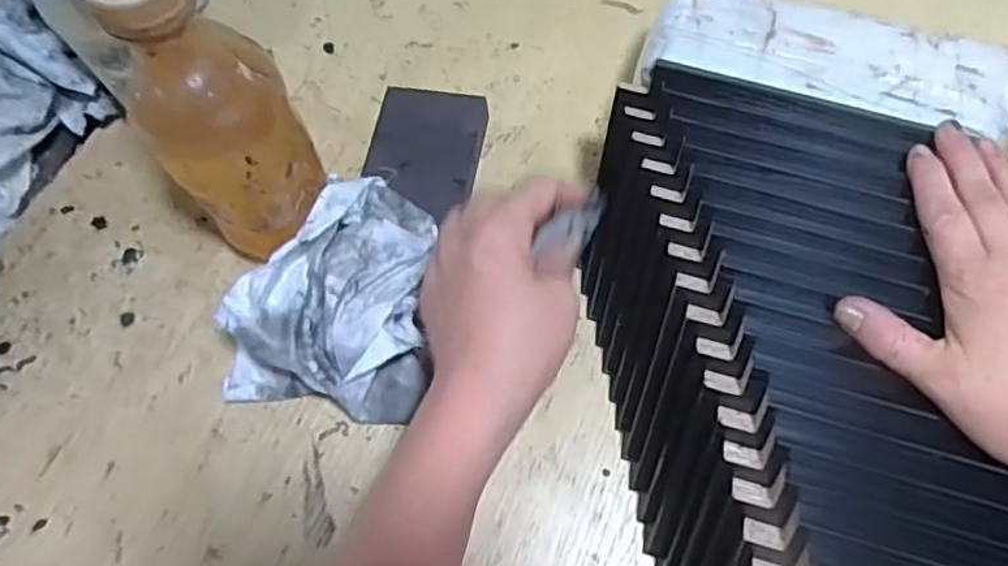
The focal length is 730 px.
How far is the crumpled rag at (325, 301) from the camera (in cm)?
42.7
